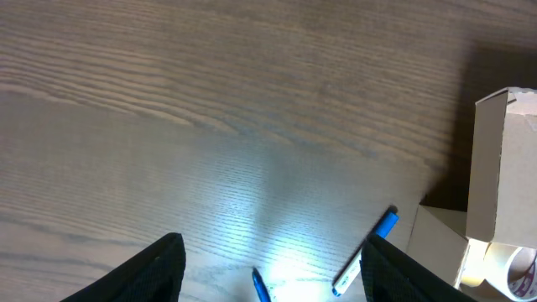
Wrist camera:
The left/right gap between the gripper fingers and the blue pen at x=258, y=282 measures 1.7 centimeters left.
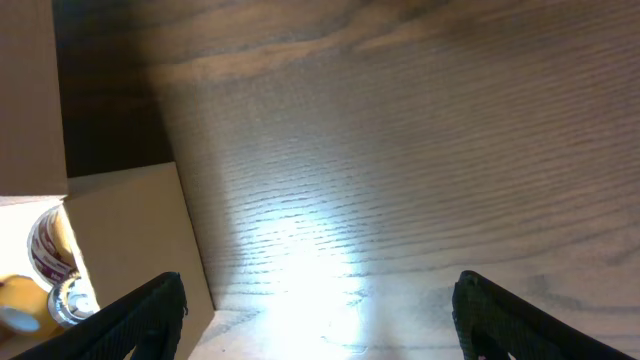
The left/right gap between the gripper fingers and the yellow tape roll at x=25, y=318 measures 23.4 centimeters left.
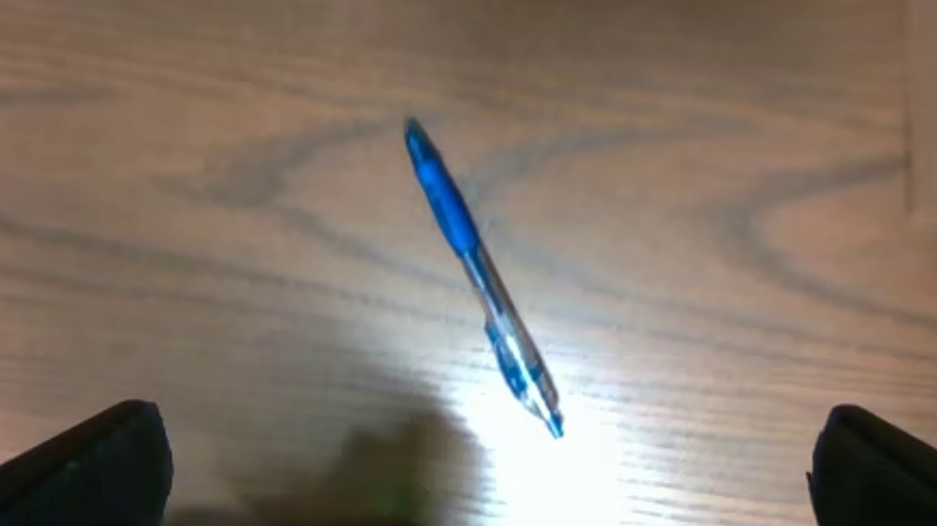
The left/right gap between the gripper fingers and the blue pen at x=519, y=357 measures 1.5 centimeters right.
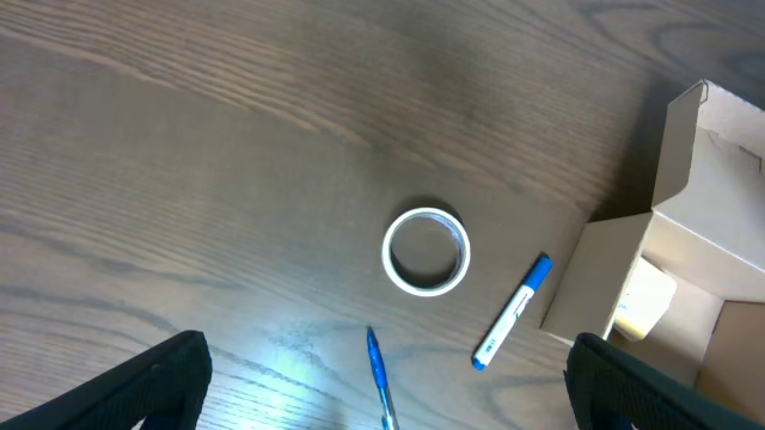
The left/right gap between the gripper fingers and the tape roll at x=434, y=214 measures 5.2 centimeters right.
